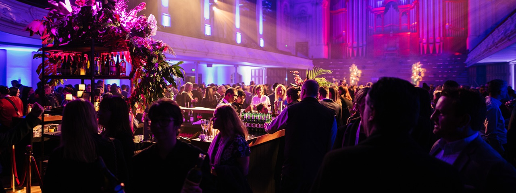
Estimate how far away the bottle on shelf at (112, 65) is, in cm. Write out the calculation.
Edges: (112, 53), (112, 75)
Physical size ≈ 22.3 cm
Size in pixels = 75 - 53 = 22 px
Focal length ≈ 350 px
Distance from the camera = focal length · physical size / size in pixels = 350 · 22.3 / 22 = 354.8 cm
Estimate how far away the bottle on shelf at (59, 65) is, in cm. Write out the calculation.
Edges: (59, 55), (59, 75)
Physical size ≈ 20.9 cm
Size in pixels = 75 - 55 = 20 px
Distance from the camera = focal length · physical size / size in pixels = 350 · 20.9 / 20 = 365.7 cm
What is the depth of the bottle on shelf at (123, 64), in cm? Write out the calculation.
Edges: (123, 54), (122, 75)
Physical size ≈ 23.5 cm
Size in pixels = √((123 - 122)² + (75 - 54)²) = 21 px
Distance from the camera = focal length · physical size / size in pixels = 350 · 23.5 / 21 = 391.7 cm
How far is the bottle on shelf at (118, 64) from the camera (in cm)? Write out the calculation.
Edges: (118, 55), (117, 75)
Physical size ≈ 21.7 cm
Size in pixels = √((118 - 117)² + (75 - 55)²) = 20 px
Distance from the camera = focal length · physical size / size in pixels = 350 · 21.7 / 20 = 379.8 cm
